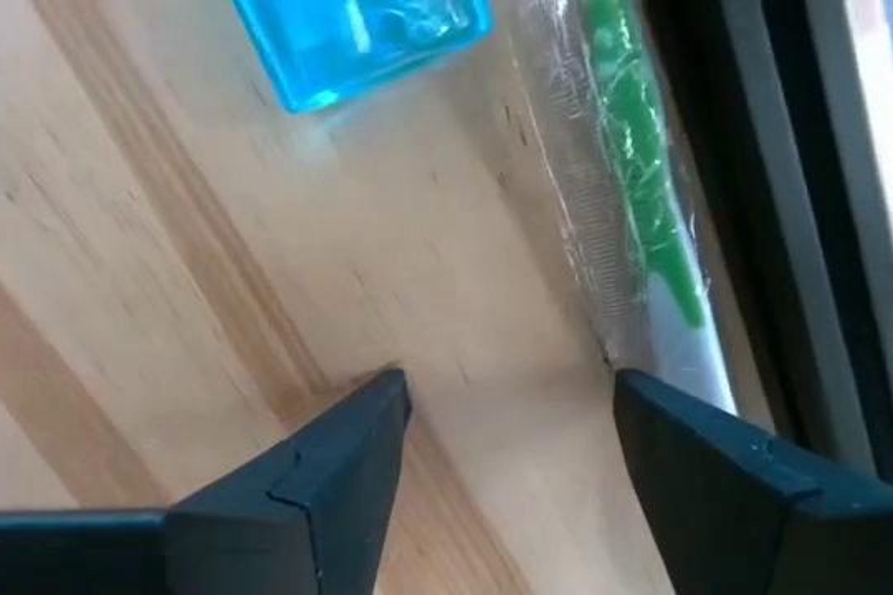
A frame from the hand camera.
**Question:** Suppose a calibration error shifted a marker from the blue bottle located at 366,42 to the wrapped green toothbrush located at 630,151. In which direction is the shift, left or right?
**Answer:** right

**Question:** Calling sorted(objects, key=lambda o: o.y) on pixel coordinates with y pointing down, which is first, the wrapped green toothbrush located at 630,151 or the blue bottle located at 366,42?
**Answer:** the blue bottle

**Question:** Sweeping the blue bottle located at 366,42 farther from the wrapped green toothbrush located at 630,151: fingers go on which side of the blue bottle located at 366,42, left or right, in the camera view?
**Answer:** right

